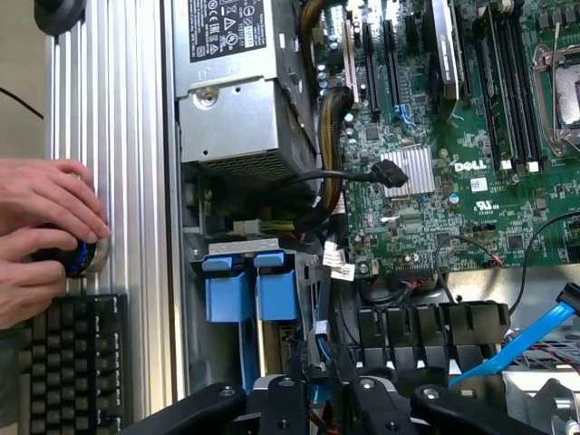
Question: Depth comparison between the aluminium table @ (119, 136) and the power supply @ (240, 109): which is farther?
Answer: aluminium table

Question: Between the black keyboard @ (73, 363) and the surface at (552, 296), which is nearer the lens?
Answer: surface at (552, 296)

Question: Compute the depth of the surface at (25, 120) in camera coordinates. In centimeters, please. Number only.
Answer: 145.3

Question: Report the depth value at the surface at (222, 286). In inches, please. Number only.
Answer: 8.4

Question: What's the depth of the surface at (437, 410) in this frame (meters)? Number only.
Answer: 0.087

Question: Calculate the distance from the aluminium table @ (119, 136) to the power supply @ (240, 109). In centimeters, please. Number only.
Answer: 28.6

